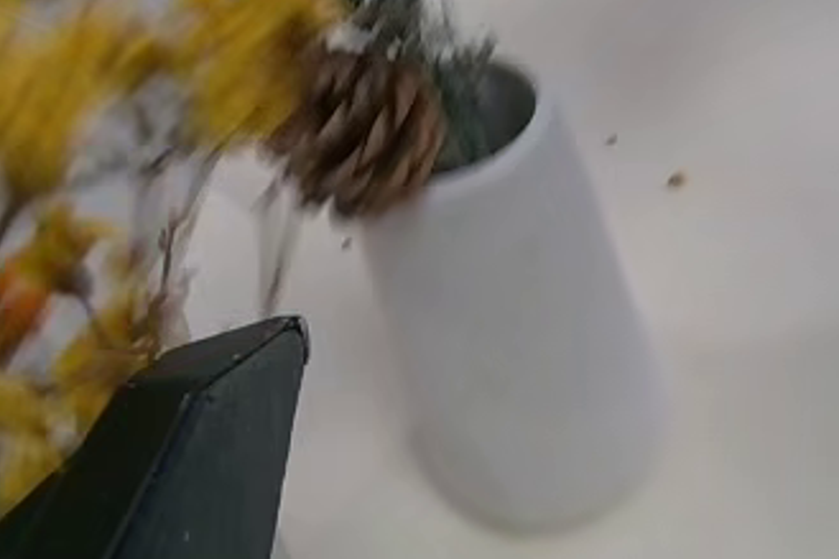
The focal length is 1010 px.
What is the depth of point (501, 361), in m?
0.264
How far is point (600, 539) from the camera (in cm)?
31.4
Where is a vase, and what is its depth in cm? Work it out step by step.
Location: (531, 376)
Endpoints: (394, 348), (618, 262)
Size in pixels = √((618 − 394)² + (348 − 262)²) = 240 px
Real size ≈ 6.5 cm
Depth = focal length × real size / size in pixels = 1010 × 6.5 / 240 = 27.4 cm
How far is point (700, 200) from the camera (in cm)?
40.0
